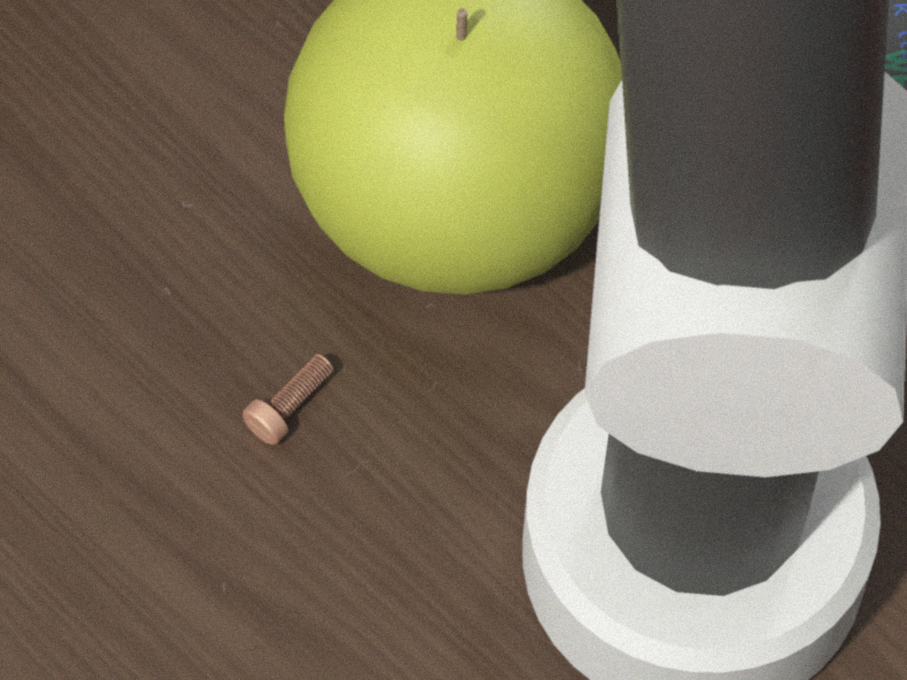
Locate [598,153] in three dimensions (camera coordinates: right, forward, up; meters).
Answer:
(0.034, 0.833, 0.044)

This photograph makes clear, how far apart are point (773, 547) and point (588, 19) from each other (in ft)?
0.459

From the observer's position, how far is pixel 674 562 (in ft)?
2.598

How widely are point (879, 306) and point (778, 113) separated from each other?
80 mm

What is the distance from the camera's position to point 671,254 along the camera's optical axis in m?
0.674

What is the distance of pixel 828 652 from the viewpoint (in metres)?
0.823

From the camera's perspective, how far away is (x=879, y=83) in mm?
641

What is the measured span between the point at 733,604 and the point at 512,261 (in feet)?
0.325

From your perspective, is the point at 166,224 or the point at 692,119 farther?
the point at 166,224

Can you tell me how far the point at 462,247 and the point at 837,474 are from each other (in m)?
0.103

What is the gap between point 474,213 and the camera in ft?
2.698

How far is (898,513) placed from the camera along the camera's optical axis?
2.800 feet

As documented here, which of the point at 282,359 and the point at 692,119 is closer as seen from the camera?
the point at 692,119

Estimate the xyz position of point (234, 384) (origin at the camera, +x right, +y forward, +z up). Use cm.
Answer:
(-5.4, 86.6, -1.1)

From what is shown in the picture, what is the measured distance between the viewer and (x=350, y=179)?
2.713 feet

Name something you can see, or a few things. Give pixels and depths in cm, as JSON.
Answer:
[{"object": "bolt", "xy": [285, 401], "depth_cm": 85.6}]

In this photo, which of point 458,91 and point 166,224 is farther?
point 166,224

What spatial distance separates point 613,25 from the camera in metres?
0.916
